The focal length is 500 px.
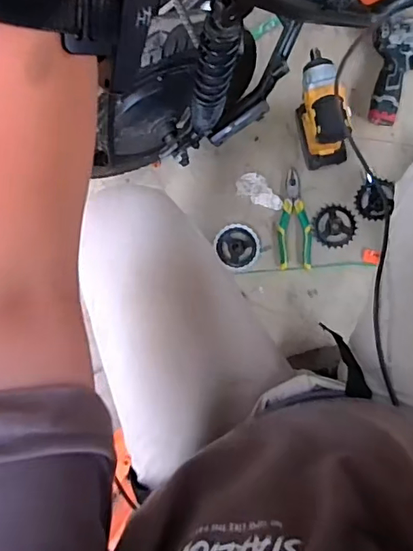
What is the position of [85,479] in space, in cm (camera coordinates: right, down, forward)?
(-5.2, 8.7, 23.2)

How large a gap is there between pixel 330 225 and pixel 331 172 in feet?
0.337

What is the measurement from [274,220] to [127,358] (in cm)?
52.2

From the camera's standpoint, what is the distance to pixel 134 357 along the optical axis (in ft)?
1.722

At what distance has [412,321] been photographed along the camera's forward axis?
0.487m

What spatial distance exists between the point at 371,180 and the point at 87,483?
818 mm

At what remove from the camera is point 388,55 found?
34.16 inches

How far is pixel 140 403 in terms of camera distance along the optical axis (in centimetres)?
53.5

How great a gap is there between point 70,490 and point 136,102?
0.604m

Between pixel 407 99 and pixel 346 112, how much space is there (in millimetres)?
270

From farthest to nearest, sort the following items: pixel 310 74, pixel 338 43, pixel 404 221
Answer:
pixel 338 43 > pixel 310 74 > pixel 404 221

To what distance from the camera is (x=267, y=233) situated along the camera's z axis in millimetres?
970

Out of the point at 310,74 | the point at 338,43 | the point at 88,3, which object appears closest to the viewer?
the point at 88,3

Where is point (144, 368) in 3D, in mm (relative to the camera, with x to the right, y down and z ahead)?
(-62, 92, 526)

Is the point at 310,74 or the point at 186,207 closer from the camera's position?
the point at 310,74

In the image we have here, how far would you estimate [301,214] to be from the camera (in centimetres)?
95.1

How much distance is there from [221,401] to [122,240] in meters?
0.193

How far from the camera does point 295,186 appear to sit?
94.9 cm

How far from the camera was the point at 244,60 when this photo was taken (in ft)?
2.630

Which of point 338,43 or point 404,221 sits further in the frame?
point 338,43

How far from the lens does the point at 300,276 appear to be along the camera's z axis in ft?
3.179

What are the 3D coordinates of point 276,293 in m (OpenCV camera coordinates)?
(0.138, 0.032, 0.971)

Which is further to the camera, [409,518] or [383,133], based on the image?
[383,133]
